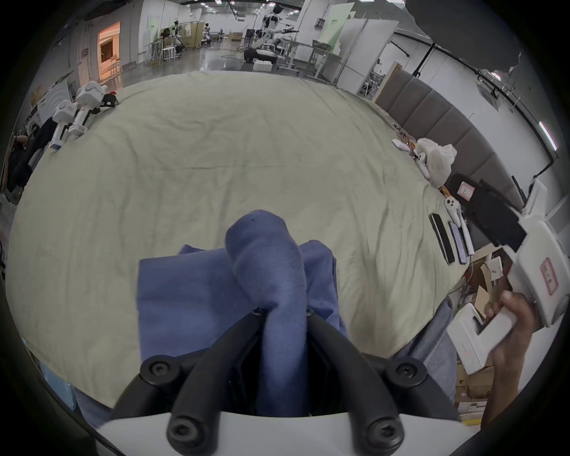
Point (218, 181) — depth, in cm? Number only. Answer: 21.6
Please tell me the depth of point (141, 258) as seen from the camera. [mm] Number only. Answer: 143
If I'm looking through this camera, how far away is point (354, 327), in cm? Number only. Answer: 18.5
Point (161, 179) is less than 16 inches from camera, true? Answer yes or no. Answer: Yes
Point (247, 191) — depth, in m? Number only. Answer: 0.221
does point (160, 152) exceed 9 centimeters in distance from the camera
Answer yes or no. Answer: Yes
